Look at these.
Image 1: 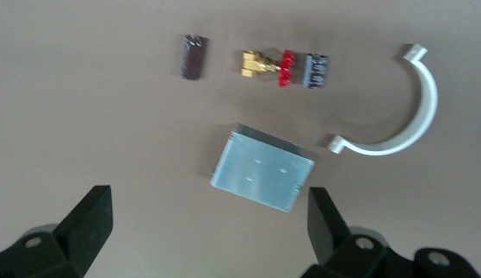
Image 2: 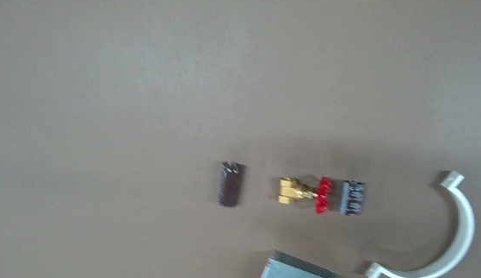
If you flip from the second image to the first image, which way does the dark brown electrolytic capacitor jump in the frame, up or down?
up
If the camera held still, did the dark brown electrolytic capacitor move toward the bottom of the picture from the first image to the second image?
yes
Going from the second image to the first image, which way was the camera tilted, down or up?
down
